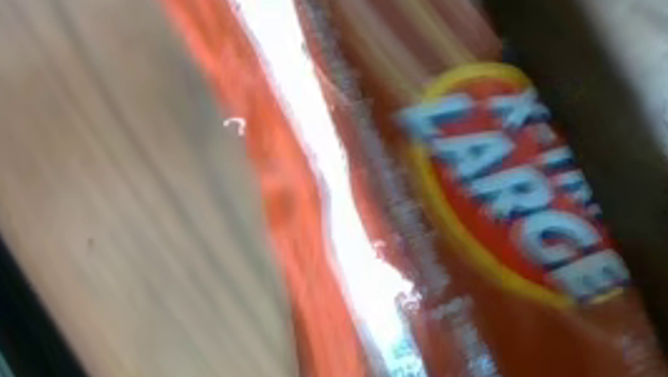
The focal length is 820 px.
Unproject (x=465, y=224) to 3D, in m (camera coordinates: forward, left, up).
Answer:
(0.084, -0.014, -0.004)

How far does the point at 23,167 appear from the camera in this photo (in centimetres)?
30.4

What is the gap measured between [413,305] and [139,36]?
137 millimetres

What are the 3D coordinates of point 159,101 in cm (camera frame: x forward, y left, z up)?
(20.1, 3.9, 2.0)

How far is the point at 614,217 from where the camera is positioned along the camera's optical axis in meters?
0.099

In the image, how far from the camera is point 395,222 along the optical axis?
8.3cm

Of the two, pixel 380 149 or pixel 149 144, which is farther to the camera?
pixel 149 144

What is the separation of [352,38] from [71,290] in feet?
0.764

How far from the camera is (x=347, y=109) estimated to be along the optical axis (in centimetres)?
8.7

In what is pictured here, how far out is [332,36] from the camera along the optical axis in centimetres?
8.9

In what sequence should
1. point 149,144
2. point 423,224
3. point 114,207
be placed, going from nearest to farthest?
point 423,224 < point 149,144 < point 114,207

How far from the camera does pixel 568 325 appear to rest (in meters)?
0.081

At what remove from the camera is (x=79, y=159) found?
0.257 metres

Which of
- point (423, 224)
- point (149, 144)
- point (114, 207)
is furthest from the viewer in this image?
point (114, 207)

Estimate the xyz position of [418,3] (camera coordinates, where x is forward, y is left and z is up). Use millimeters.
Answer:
(92, -10, 21)

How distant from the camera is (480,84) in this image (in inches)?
3.52

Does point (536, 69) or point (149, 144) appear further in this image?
point (149, 144)

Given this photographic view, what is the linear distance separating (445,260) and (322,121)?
2.0 cm

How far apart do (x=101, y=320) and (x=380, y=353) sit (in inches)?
8.39

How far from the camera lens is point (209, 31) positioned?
0.114 metres

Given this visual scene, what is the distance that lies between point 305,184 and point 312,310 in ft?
0.048

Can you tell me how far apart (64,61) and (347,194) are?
0.585 ft

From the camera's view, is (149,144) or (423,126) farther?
(149,144)
